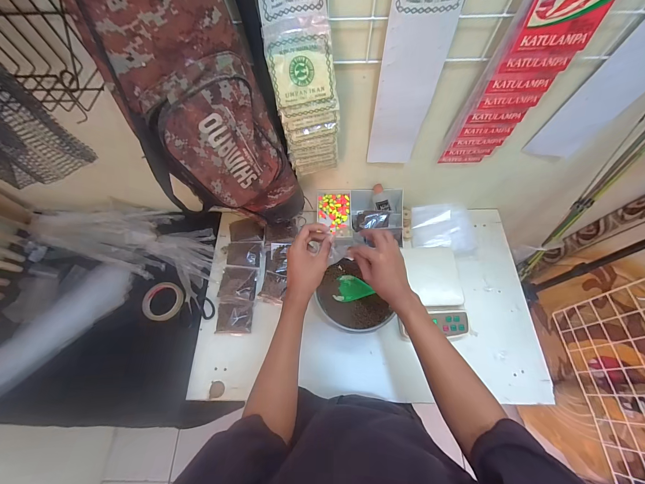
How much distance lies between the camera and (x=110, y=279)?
739mm

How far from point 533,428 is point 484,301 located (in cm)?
79.6

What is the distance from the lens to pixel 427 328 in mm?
427

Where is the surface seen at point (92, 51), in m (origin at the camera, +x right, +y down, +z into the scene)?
(-0.243, -0.201, 0.287)

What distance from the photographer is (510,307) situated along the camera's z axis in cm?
66.8

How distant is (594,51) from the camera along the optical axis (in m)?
0.414

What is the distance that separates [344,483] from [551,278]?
0.937m

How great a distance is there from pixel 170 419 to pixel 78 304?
399mm

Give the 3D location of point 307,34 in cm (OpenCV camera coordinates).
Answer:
(-2.1, -29.1, 38.1)

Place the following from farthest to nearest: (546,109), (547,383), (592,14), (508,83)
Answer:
(547,383)
(546,109)
(508,83)
(592,14)

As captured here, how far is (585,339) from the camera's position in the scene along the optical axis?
31.00 inches

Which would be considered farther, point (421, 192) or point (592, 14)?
point (421, 192)

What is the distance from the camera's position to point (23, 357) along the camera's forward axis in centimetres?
64.1

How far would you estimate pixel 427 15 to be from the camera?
351 mm

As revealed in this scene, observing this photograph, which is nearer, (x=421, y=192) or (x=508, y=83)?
(x=508, y=83)

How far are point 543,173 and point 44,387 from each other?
1331mm

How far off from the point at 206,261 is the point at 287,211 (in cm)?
27.7

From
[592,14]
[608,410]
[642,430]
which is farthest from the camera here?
[608,410]

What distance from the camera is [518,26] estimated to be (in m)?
0.361

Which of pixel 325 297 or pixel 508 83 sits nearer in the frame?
pixel 508 83

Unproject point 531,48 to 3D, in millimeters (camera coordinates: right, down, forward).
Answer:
(289, -268, 375)

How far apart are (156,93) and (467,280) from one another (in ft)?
2.468

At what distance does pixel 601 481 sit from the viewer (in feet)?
2.594
